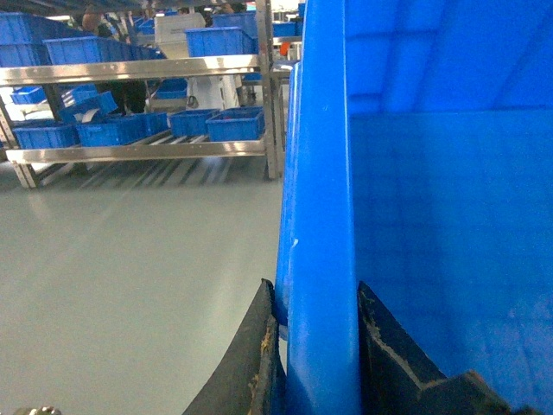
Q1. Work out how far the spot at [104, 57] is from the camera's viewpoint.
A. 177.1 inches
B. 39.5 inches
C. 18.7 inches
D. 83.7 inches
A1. D

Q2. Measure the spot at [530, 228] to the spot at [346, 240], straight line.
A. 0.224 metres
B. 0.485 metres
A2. A

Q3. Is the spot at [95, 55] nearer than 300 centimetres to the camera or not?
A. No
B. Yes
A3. B

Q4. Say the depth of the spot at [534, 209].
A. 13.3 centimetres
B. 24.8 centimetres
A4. B

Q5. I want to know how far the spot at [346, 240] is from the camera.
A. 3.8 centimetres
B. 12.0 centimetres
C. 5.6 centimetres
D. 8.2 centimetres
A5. D

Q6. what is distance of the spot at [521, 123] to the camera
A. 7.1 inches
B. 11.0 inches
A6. B

